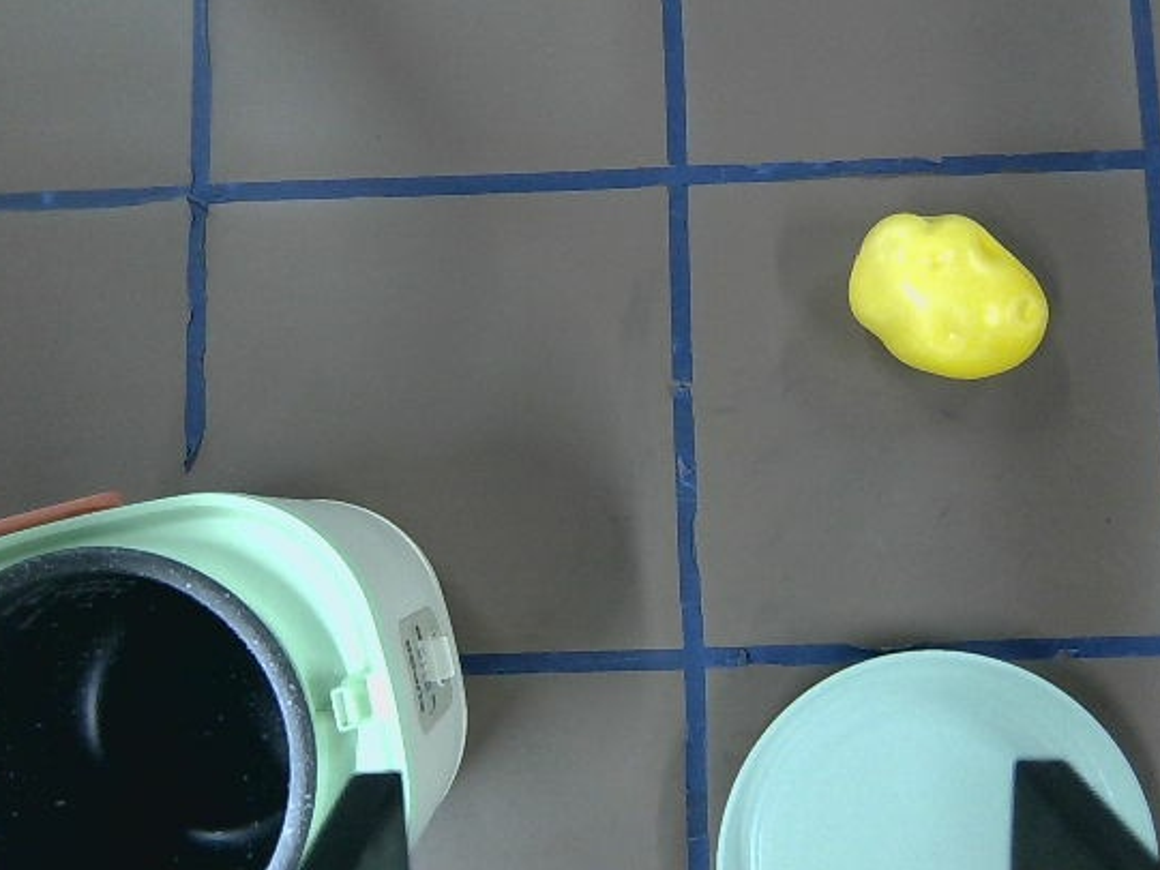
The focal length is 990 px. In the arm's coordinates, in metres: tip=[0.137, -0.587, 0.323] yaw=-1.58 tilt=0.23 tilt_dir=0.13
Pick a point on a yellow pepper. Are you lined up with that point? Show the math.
Yellow pepper: at (955, 307)
Where the gripper would land: (679, 632)
Offset right in the image ≈ 0.127 m
Offset up in the image ≈ 0.146 m
Image right, in the arm's axes = (cos(yaw), sin(yaw)) = (cos(-1.58), sin(-1.58)) = (-0.009, -1.000)
Image up, in the arm's axes = (-sin(yaw), cos(yaw)) = (1.000, -0.009)
Move = offset right * image right + offset up * image up = 0.127 * (-0.009, -1.000) + 0.146 * (1.000, -0.009) = (0.145, -0.128) m
New position = tip + move = (0.137, -0.587) + (0.145, -0.128) = (0.282, -0.715) m
Length of the move = sqrt(0.145^2 + (-0.128)^2) = 0.193 m
Lined up (within 0.02 m)? 0.193 >= 0.02, so no
